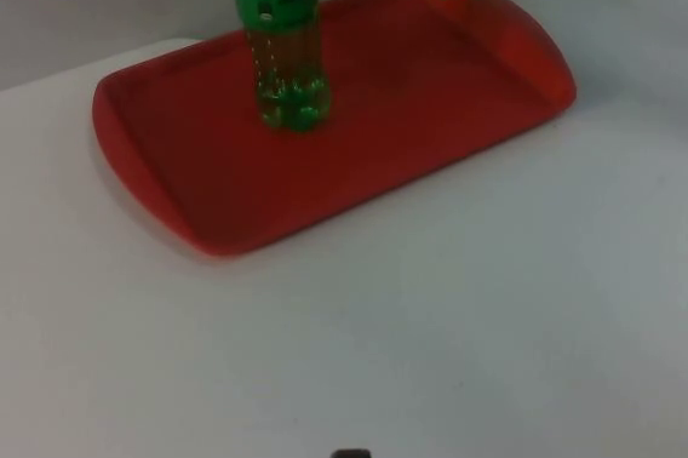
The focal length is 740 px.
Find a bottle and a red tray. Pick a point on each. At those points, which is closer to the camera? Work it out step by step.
Bottle: pixel (281, 22), depth ≈ 53.5 cm
Red tray: pixel (437, 79), depth ≈ 65.8 cm
Compare the depths: 53.5 < 65.8
Closer to the camera: bottle
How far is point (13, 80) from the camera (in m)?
0.669
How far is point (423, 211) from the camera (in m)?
0.558
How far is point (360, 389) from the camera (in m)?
0.456
